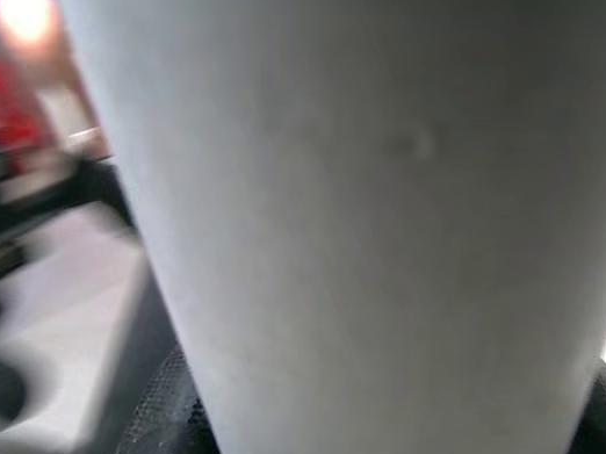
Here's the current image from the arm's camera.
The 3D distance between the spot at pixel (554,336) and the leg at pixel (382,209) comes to 2.5 centimetres.
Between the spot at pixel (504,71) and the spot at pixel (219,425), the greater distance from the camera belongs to the spot at pixel (219,425).
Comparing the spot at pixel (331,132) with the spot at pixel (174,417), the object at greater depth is the spot at pixel (174,417).
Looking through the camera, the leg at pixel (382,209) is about 4.1 centimetres away.
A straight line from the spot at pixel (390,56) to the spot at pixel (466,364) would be 3.2 centimetres long.
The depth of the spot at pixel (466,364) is 4.8 centimetres.
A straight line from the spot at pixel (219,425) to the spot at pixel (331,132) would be 4.1 centimetres long.
